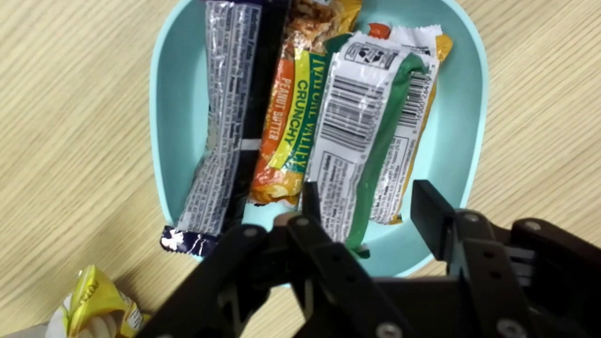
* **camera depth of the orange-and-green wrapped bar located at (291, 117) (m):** 0.188
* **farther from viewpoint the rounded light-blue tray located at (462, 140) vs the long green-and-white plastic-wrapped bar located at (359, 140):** rounded light-blue tray
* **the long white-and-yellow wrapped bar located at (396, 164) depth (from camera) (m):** 0.198
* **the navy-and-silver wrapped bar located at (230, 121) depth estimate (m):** 0.174
